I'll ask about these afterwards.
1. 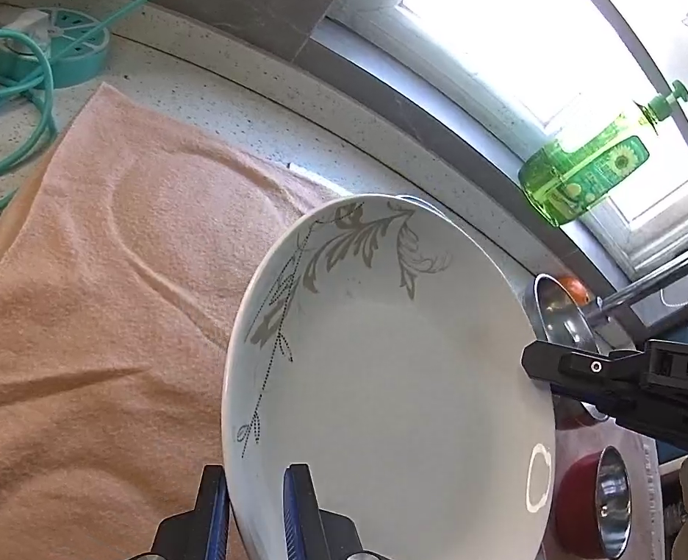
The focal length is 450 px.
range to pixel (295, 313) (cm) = 15
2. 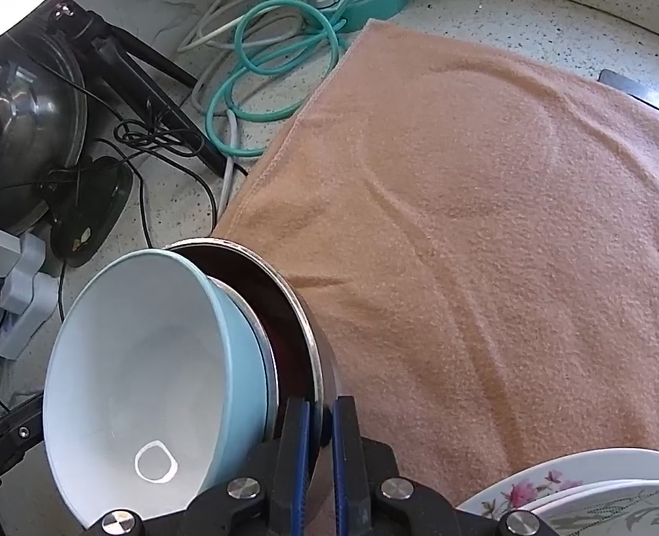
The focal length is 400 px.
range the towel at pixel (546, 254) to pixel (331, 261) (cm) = 12
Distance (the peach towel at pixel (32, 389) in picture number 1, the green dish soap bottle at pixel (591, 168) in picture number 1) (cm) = 60
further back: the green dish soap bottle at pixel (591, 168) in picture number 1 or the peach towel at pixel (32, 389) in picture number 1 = green dish soap bottle
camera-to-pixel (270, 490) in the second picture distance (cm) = 8
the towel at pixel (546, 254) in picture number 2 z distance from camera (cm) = 19
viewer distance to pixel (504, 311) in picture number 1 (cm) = 22
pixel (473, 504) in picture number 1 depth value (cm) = 18
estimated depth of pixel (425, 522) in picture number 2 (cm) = 6
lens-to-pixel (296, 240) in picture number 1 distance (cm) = 14
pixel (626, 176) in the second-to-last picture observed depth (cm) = 50
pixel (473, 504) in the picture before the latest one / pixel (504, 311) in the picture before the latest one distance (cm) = 9
